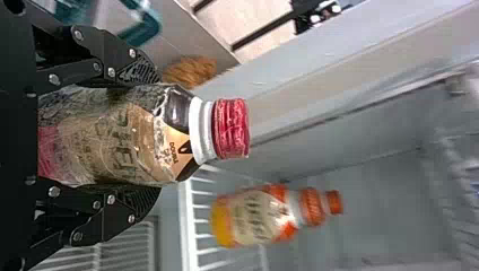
The width of the red cap at [229, 123] is 18 mm.
Based on the photo, the length of the red cap at [229, 123] is estimated at 30 mm.
From where the picture was taken, the red cap at [229, 123] is about 124 mm away.
